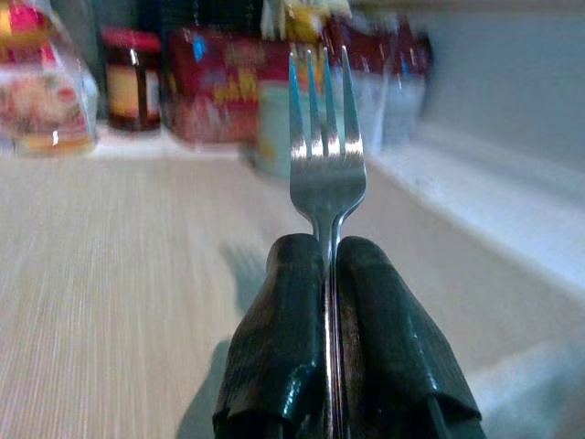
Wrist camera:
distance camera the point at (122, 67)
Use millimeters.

402 millimeters

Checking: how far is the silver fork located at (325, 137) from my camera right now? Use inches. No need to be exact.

5 inches

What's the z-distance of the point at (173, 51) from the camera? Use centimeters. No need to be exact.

40 centimeters

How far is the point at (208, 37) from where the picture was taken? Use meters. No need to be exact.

0.39 meters

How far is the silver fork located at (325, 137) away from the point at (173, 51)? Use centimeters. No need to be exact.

34 centimeters

